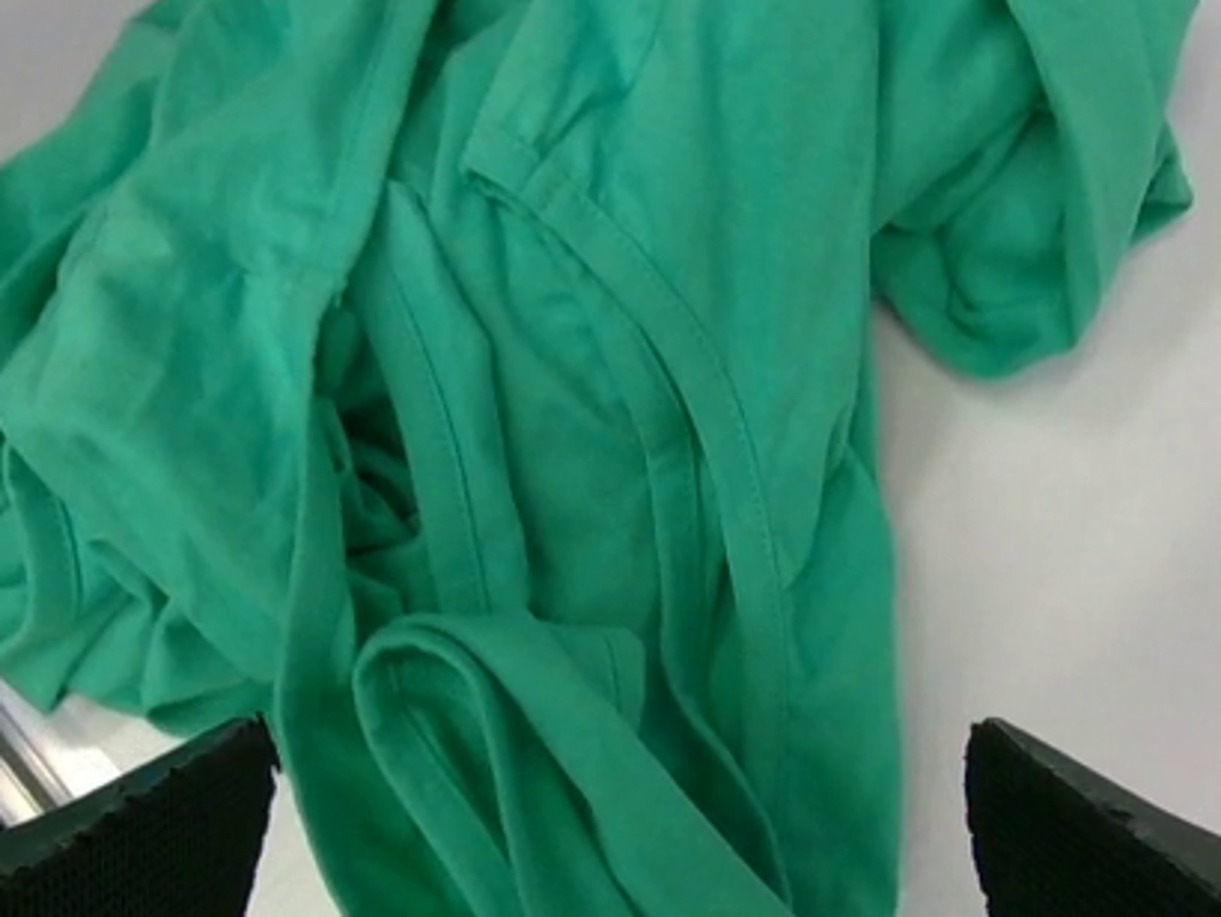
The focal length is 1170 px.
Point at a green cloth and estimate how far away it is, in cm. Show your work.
Pixel: (385, 388)
Edge pixels: (8, 166), (884, 518)
Span in the image = sqrt((884 - 8)^2 + (518 - 166)^2) = 944 px
Actual span ≈ 21.2 cm
Depth = focal length * actual span / span in the image = 1170 * 21.2 / 944 = 26.3 cm
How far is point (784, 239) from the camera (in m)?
0.23
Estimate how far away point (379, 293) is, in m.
0.23
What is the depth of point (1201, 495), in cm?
26.9
